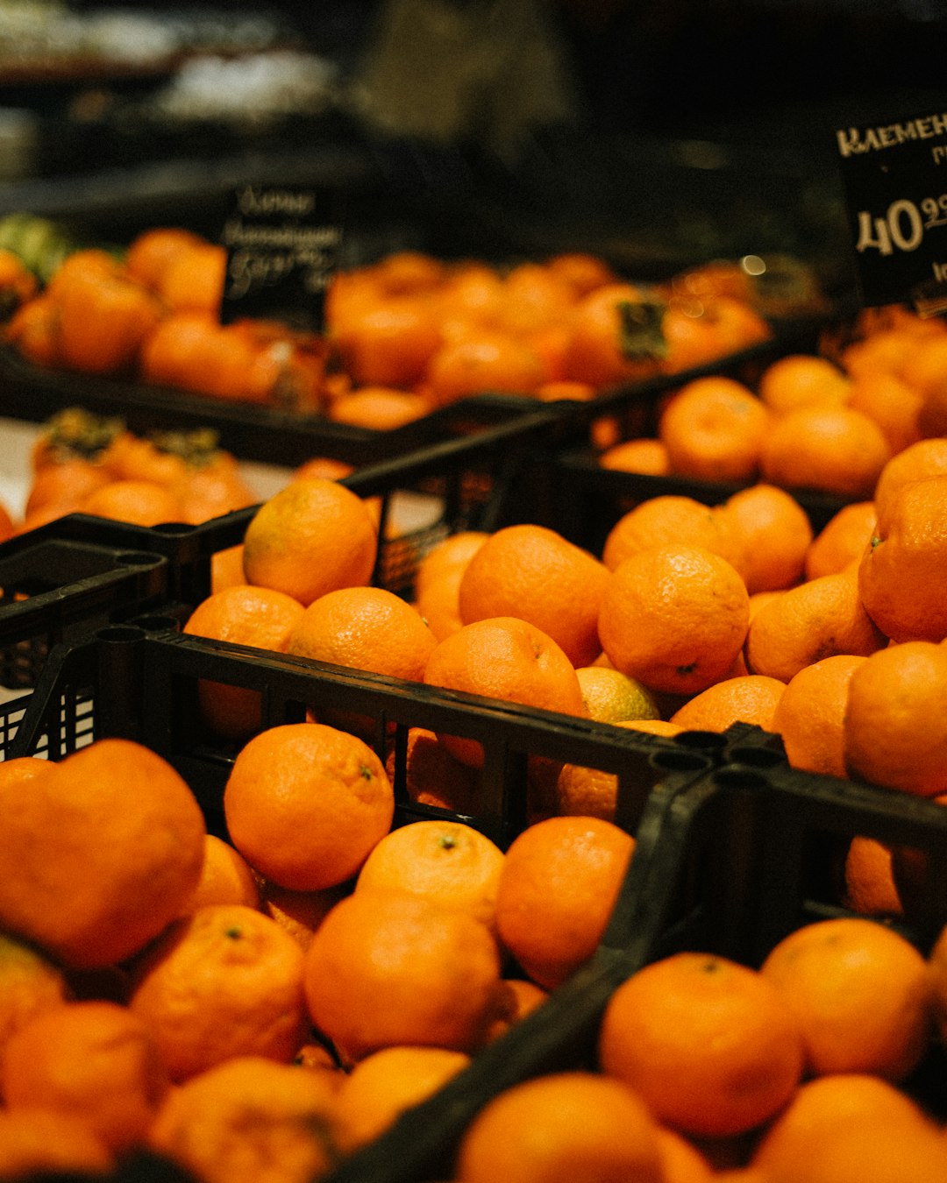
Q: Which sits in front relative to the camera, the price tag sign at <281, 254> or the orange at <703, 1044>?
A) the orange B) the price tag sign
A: A)
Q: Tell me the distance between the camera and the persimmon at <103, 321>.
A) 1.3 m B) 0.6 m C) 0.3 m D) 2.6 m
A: A)
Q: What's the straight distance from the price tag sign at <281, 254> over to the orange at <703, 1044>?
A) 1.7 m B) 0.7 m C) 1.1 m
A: B)
